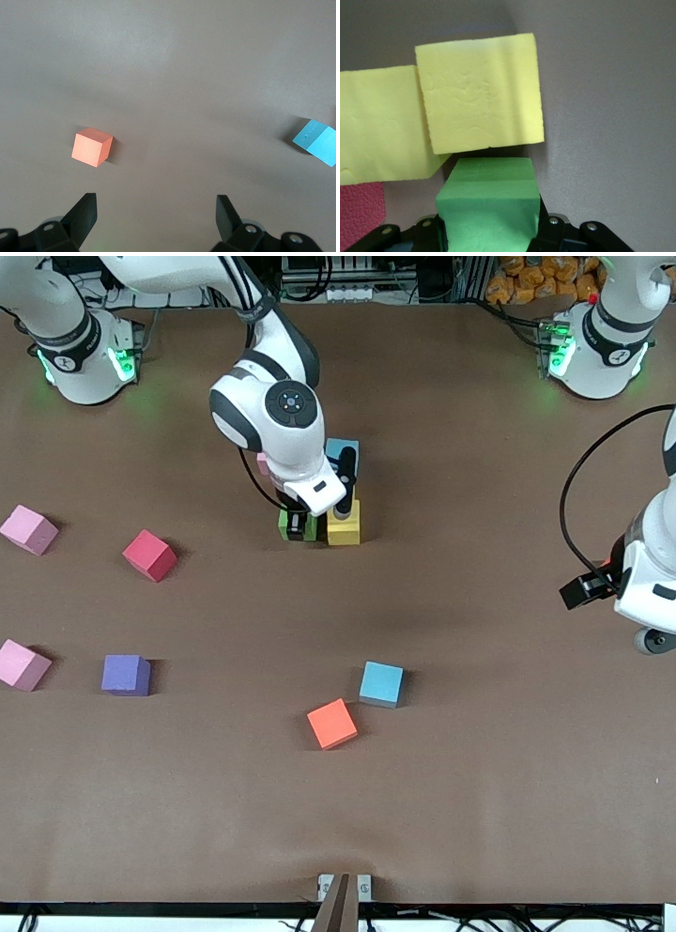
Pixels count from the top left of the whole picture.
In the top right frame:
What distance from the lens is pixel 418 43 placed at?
6.32 inches

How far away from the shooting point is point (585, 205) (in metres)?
0.182

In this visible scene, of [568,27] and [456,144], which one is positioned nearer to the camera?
[456,144]

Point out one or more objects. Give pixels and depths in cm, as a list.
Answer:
- red block [360, 210]: 14.7 cm
- green block [488, 207]: 11.0 cm

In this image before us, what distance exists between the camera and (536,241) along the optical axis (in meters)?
0.089

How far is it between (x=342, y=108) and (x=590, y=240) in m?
0.146

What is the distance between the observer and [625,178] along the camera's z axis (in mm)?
178

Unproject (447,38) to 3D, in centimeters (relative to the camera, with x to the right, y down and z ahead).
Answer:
(-4.8, -7.0, 16.0)

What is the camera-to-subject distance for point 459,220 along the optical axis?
0.112 m

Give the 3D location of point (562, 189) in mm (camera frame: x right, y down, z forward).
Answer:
(47, 55, 180)

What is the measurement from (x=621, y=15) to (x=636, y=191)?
0.485 feet

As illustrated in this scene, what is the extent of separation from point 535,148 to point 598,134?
55 millimetres

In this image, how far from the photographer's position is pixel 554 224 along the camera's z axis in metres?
0.109

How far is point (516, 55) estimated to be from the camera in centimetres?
10.5

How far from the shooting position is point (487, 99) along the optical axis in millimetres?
108

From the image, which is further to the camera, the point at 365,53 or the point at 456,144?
the point at 365,53

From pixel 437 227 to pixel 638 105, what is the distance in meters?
0.173

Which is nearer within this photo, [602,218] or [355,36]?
[355,36]
